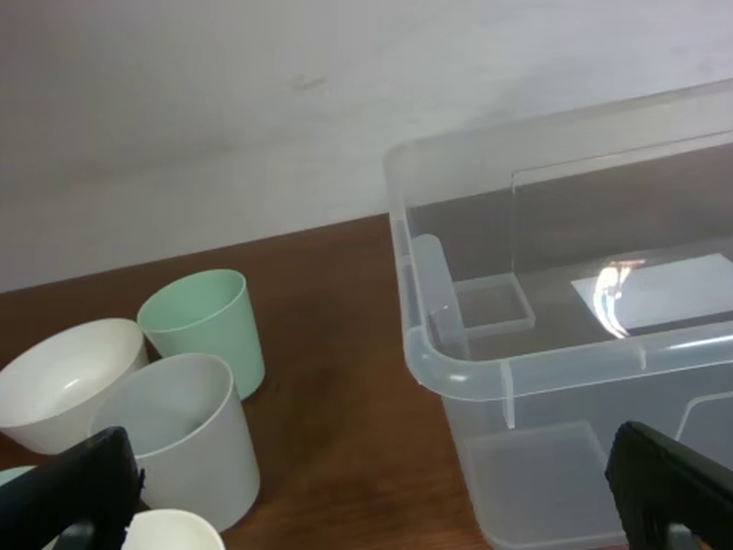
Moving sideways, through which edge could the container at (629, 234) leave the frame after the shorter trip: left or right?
Right.
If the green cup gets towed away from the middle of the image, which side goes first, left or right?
Left.
